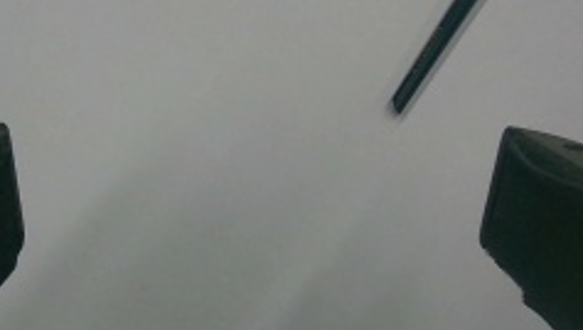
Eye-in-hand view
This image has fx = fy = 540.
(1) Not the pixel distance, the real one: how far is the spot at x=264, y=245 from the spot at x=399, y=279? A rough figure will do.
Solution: approx. 4 cm
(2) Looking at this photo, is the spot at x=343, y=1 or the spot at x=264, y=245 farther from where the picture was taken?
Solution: the spot at x=343, y=1
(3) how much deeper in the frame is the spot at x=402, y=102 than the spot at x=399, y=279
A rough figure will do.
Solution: approx. 3 cm
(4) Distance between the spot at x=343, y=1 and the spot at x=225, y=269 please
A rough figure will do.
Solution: approx. 12 cm
